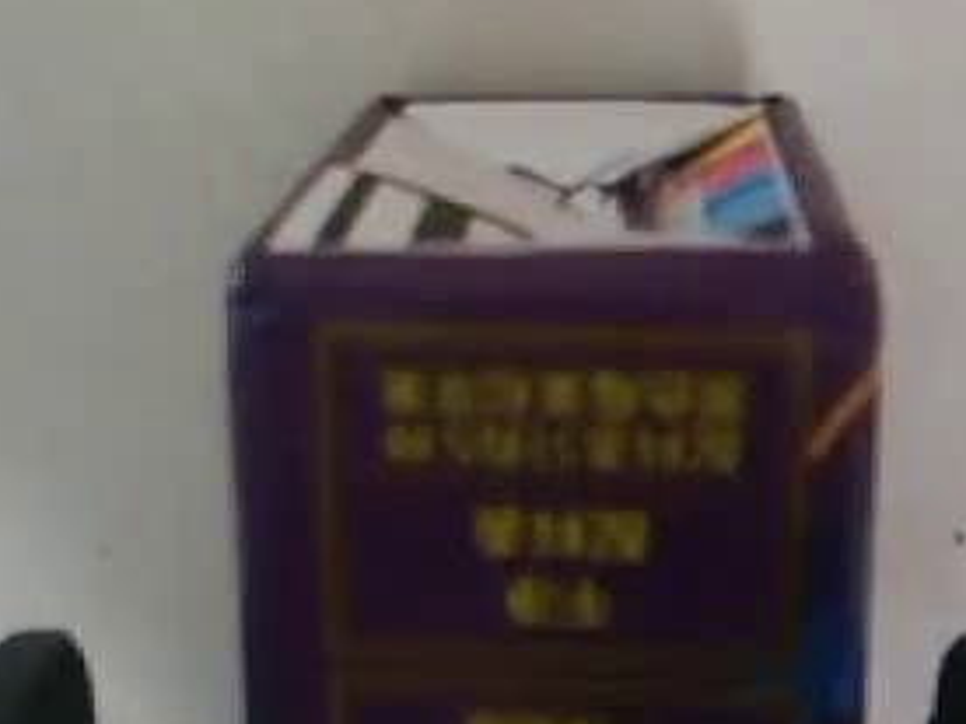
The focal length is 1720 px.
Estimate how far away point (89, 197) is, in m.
0.139
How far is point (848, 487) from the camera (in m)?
0.087
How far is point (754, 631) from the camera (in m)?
0.089
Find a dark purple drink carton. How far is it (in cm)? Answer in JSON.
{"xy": [565, 690], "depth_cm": 9.1}
